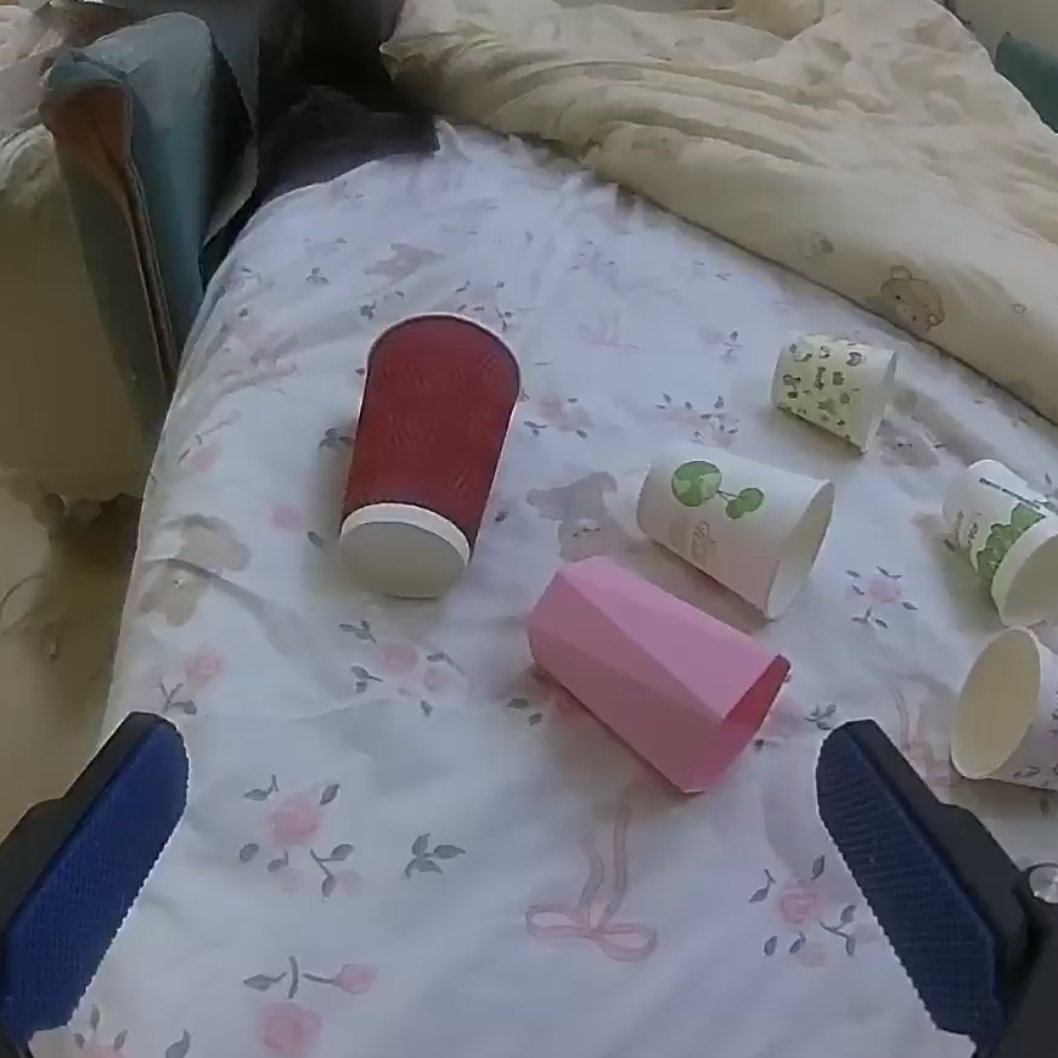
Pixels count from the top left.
Starting above the red ribbed cup at pixel (427, 457), does the gripper need to move right in the image to reach the pink faceted cup at pixel (652, 669)?

yes

A point further along the ray from the pink faceted cup at pixel (652, 669) past the red ribbed cup at pixel (427, 457) lies on which side of the red ribbed cup at pixel (427, 457), right or left?

left

